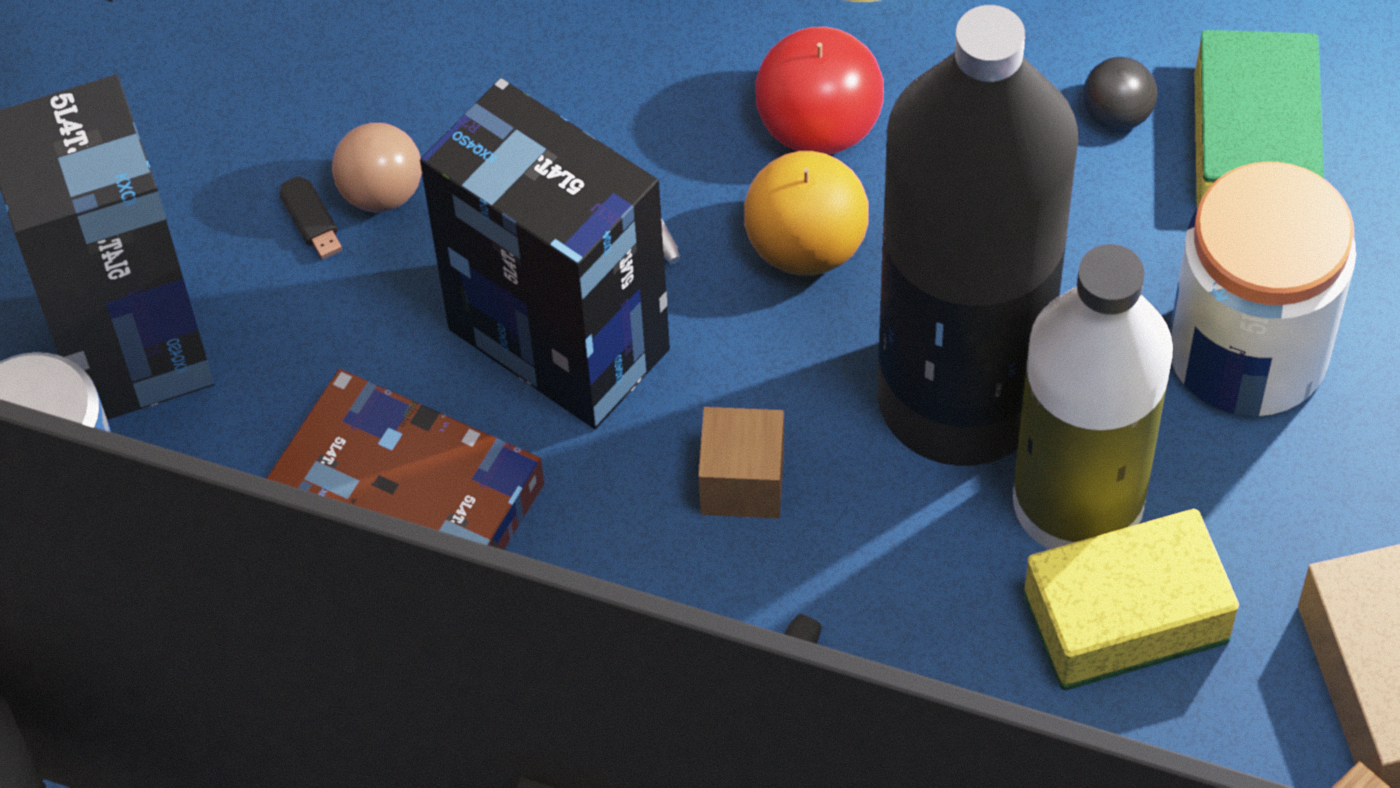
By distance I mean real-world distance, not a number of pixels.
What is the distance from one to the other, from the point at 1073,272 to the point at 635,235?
0.883 feet

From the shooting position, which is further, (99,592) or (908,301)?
(908,301)

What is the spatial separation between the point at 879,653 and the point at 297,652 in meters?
0.437

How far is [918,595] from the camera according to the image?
5.589 ft

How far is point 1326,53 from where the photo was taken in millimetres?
1866

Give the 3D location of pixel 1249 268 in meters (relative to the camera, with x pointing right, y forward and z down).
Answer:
(0.267, 1.654, -0.061)

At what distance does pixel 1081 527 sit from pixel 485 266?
324mm

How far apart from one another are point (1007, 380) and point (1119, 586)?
11.5cm

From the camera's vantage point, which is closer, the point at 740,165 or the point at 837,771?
the point at 837,771

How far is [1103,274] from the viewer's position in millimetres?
1544

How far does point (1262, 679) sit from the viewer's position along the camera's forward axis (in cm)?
167.5

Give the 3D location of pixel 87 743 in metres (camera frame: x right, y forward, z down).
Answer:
(-0.270, 1.498, 0.154)

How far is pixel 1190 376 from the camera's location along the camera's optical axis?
5.718 feet

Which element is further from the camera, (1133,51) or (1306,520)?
(1133,51)

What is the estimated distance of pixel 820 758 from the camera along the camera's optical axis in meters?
1.243

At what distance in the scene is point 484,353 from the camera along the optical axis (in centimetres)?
178.0

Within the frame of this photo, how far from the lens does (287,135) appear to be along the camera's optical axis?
1857mm
